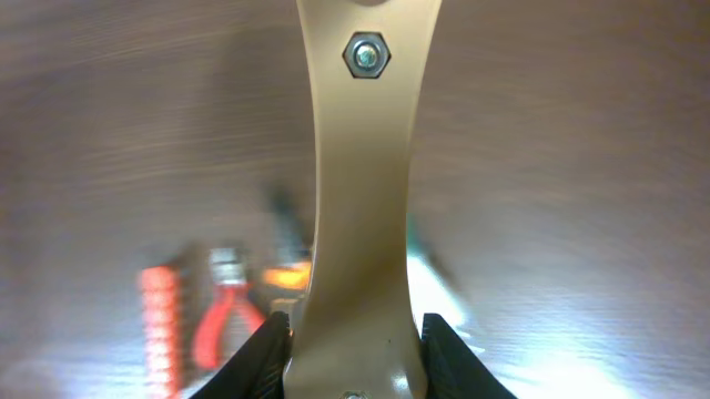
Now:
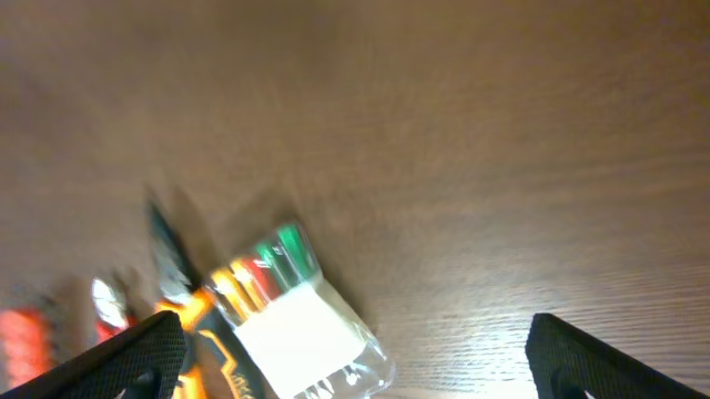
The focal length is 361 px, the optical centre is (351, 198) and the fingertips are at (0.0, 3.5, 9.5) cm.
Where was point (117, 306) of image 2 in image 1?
[233, 271]
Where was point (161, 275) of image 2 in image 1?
[278, 243]
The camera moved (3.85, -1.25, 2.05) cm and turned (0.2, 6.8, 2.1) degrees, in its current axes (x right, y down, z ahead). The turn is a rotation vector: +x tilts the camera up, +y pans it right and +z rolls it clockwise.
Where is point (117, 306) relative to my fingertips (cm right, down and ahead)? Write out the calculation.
Same point in image 1: (233, 271)
Lens distortion: small
Corrected for the turn = (233, 271) rotated by (-0.2, -6.8, -2.1) degrees = (186, 281)
Shift in x = 186 - 117 = 69 px
Pixels from centre = 186 - 351 = -165 px
Depth = (focal length * move right - pixels from centre * move ahead) / shift = (361 * 3.85 - (-165) * 2.05) / 69 = (1389.85 - (-338.25)) / 69 = 1728.1 / 69 = 25.0 cm
Right of the camera: about -16.4 cm
Down from the camera: about 7.6 cm
Offset = (right, down, depth) - fingertips = (-16.4, 7.6, 25.0) - (0.0, 3.5, 9.5) = (-16.4, 4.1, 15.5) cm
Would the fingertips close on that exact spot? no
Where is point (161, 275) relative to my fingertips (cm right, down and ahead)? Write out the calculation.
Same point in image 1: (278, 243)
Lens distortion: small
Corrected for the turn = (278, 243) rotated by (-0.2, -6.8, -2.1) degrees = (234, 249)
Shift in x = 234 - 161 = 73 px
Pixels from centre = 234 - 351 = -117 px
Depth = (focal length * move right - pixels from centre * move ahead) / shift = (361 * 3.85 - (-117) * 2.05) / 73 = (1389.85 - (-239.85)) / 73 = 1629.7 / 73 = 22.3 cm
Right of the camera: about -11.9 cm
Down from the camera: about 4.8 cm
Offset = (right, down, depth) - fingertips = (-11.9, 4.8, 22.3) - (0.0, 3.5, 9.5) = (-11.9, 1.3, 12.8) cm
Would the fingertips close on that exact spot? no
